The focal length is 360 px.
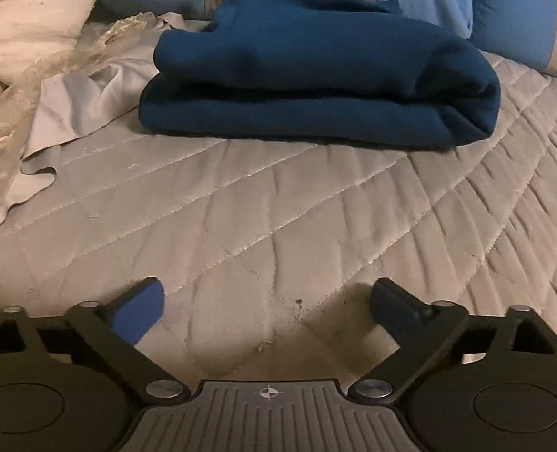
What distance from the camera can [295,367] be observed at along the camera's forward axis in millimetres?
126

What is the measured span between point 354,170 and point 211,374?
145mm

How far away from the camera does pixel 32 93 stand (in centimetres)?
23.4

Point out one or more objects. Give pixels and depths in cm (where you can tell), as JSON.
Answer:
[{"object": "folded dark blue garment", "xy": [319, 75], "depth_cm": 19.4}, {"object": "pale lace-edged fabric", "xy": [80, 100]}, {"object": "grey quilted bedspread", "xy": [271, 210], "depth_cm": 18.3}]

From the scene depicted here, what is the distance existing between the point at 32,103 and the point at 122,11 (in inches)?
10.41

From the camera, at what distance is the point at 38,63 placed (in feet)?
0.872

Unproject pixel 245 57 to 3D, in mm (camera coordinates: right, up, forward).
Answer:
(-19, 96, 186)

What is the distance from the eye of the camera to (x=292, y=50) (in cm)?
18.5

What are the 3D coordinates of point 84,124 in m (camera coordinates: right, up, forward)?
(-0.144, 0.074, 0.227)

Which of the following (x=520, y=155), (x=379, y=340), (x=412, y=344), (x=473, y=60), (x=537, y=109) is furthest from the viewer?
(x=537, y=109)

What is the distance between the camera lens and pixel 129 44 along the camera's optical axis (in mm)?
336

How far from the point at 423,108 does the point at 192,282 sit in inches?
6.87

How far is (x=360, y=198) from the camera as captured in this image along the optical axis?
0.193 m

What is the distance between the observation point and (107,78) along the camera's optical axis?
0.267 metres

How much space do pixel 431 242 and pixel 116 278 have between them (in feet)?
0.501

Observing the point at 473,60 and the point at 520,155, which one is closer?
the point at 473,60

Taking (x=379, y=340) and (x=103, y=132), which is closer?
(x=379, y=340)

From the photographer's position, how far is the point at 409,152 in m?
0.228
